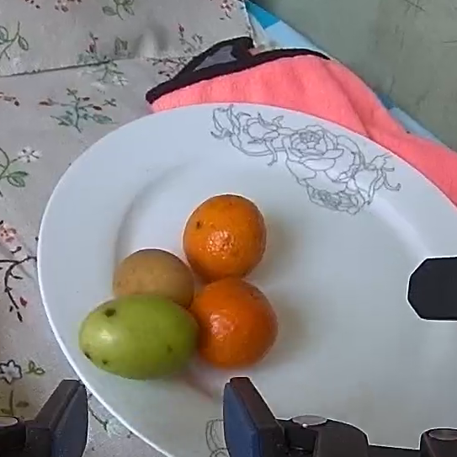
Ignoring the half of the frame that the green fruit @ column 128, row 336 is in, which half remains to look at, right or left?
Right

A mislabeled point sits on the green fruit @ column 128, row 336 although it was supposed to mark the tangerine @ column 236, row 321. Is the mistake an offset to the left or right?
Left

